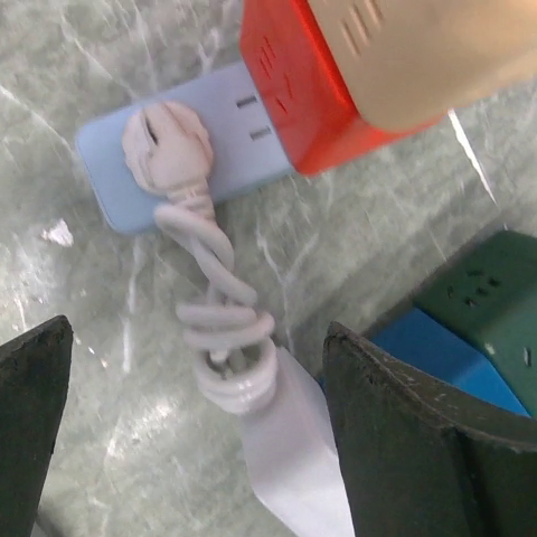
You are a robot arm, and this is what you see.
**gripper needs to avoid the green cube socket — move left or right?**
Left.

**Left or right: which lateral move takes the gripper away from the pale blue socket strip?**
Left.

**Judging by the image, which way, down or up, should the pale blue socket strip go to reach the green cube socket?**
Down.

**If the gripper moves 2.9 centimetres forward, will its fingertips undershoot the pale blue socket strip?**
Yes.

